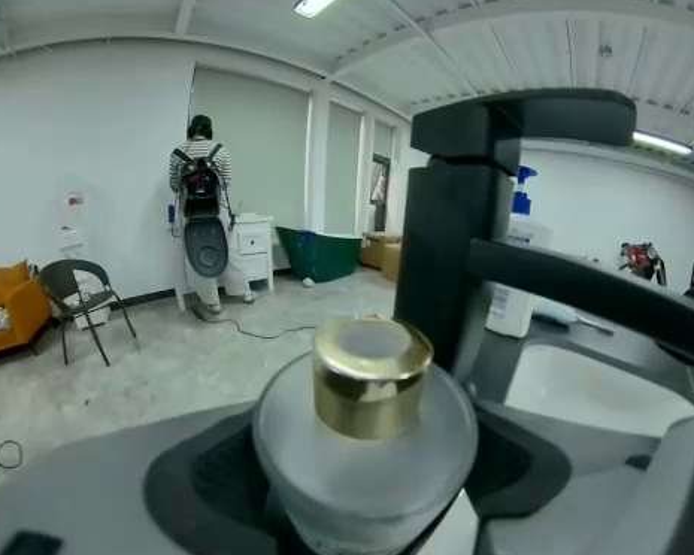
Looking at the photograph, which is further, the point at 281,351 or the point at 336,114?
the point at 336,114

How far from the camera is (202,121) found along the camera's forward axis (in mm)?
1379

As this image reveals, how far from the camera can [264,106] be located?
7.436 ft

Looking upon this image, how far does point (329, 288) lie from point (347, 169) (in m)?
1.89

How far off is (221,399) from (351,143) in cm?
346.6

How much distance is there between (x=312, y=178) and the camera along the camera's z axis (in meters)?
2.86

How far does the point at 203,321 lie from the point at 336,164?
2625 mm

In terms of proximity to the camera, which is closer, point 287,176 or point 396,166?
point 287,176

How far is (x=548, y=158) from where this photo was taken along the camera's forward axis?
9.621 feet

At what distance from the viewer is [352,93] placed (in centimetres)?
280.7

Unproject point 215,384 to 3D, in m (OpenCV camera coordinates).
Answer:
(-0.725, 0.566, 1.062)

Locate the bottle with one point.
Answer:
[364,405]

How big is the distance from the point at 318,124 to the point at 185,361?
9.719 feet

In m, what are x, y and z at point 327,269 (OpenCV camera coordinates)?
(-0.232, -0.099, 2.675)

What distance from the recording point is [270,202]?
2656 mm

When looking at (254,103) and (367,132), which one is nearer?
(254,103)

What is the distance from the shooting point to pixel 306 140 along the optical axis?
2734mm

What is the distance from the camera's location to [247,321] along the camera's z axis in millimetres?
1717
